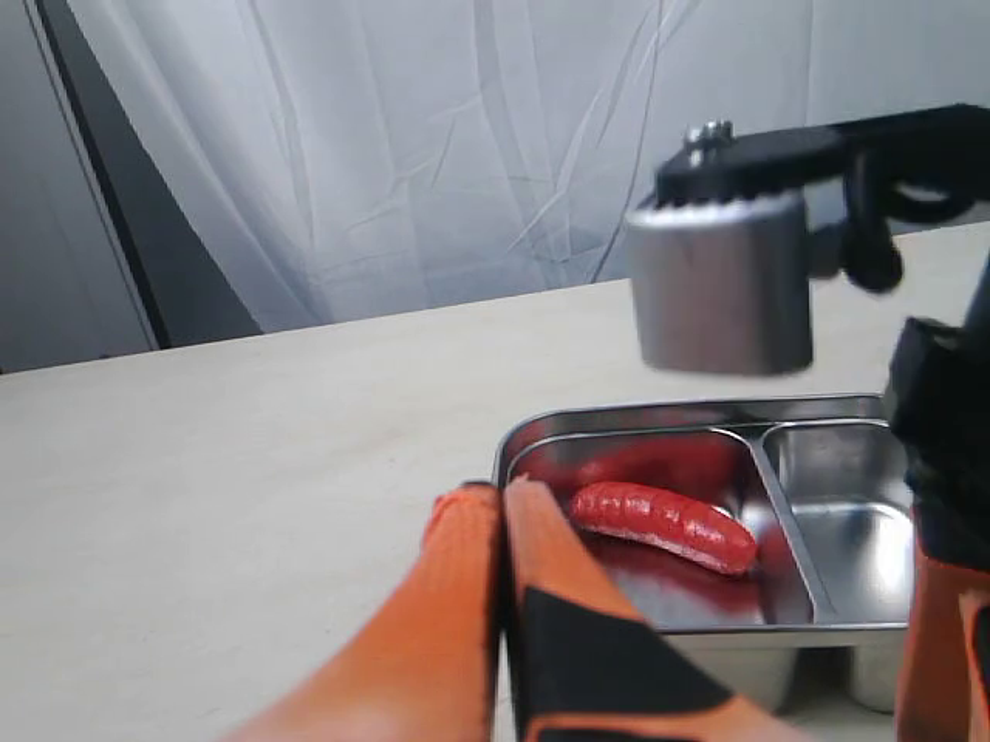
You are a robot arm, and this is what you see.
- What forward distance along the gripper's pointing direction separates the fingertips from the sausage seen at (655, 517)?
- 230 millimeters.
- Is the sausage seen at (655, 517) positioned to the left or right of the gripper in this frame?
- Right.
